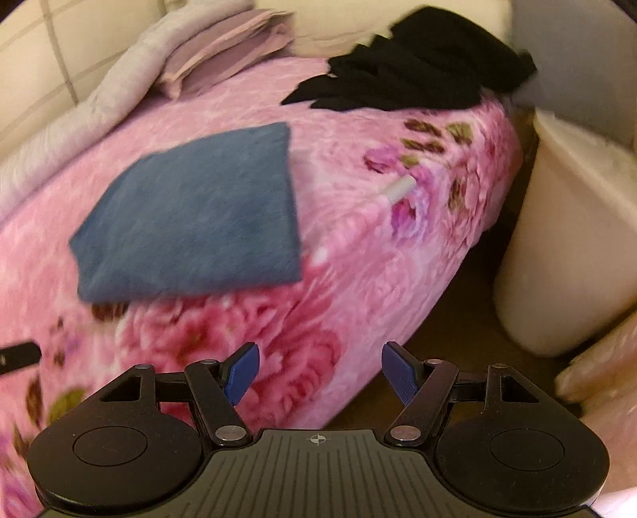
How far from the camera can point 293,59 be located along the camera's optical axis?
748 mm

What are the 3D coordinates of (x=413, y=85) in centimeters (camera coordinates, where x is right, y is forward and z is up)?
(15.2, 38.5, 30.8)

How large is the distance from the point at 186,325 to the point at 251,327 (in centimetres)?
5.6

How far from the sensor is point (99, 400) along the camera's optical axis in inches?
2.38

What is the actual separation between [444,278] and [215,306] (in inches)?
16.15

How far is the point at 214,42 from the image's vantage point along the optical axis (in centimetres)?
62.5

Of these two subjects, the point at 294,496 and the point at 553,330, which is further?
the point at 553,330

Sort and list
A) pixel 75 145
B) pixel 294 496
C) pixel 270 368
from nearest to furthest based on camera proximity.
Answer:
1. pixel 294 496
2. pixel 270 368
3. pixel 75 145

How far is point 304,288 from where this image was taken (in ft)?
0.856

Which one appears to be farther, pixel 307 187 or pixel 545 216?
pixel 545 216

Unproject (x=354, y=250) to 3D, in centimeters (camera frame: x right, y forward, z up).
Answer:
(3.7, 29.2, 2.9)

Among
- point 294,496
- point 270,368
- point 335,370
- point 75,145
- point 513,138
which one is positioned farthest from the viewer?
point 75,145

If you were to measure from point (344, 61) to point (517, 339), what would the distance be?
77.8 cm

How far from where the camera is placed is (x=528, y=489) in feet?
0.114

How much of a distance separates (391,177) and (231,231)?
19.2 cm

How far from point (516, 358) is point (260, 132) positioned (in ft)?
2.597

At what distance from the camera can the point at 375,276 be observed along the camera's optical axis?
0.354 metres

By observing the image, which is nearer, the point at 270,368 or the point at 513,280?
the point at 270,368

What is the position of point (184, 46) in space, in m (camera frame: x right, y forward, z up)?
(-0.382, 0.612, 0.680)

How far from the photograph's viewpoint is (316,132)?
1.331ft

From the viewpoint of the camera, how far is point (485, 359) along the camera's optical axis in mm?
675

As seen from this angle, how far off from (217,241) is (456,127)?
1.244 feet

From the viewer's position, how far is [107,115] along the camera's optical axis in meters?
0.593
